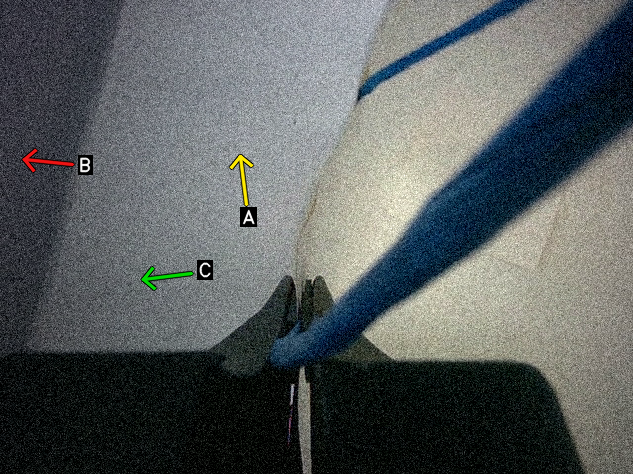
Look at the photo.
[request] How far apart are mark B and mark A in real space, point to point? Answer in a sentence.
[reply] Between mark B and mark A, the distance is 21.3 cm.
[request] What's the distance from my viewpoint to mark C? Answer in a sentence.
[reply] Seen from the camera, mark C lies at a depth of 38.5 cm.
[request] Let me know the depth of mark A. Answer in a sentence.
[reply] The depth at mark A is 39.1 cm.
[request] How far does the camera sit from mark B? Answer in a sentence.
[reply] The distance from the camera to mark B is 37.8 cm.
